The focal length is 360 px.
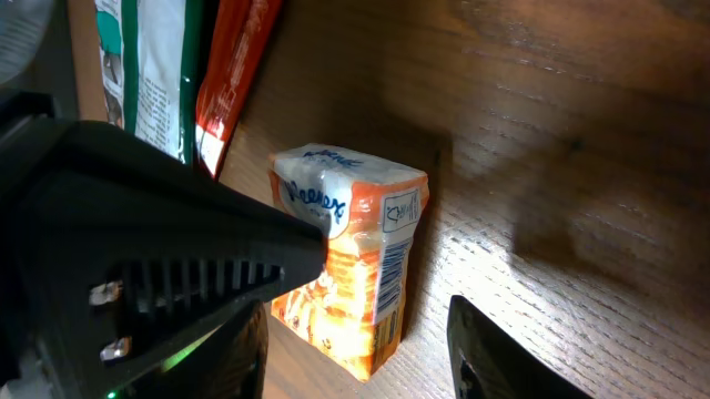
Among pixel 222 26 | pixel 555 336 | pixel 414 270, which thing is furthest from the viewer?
pixel 222 26

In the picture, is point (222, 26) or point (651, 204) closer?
point (651, 204)

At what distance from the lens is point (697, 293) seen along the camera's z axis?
0.265ft

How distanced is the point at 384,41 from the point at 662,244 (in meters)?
0.09

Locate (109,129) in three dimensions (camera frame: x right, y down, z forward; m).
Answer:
(-0.071, -0.020, 0.104)

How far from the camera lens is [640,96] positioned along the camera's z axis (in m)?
0.08

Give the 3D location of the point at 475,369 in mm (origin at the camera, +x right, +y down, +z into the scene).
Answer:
(27, 38, 79)

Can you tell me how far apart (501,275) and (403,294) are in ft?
0.12

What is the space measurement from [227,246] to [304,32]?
0.09m

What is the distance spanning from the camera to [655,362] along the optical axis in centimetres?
8.9

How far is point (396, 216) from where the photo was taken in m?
0.11

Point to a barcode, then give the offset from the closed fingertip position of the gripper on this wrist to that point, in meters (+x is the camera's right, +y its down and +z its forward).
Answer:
(387, 282), offset (0.012, -0.008, 0.019)

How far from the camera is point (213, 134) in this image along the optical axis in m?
0.18

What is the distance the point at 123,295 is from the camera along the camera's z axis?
9.9 cm

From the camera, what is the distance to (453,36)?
10.3 cm

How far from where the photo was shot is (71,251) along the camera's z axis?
79 mm

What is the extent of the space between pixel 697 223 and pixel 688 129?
0.82 inches

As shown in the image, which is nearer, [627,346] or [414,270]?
[627,346]
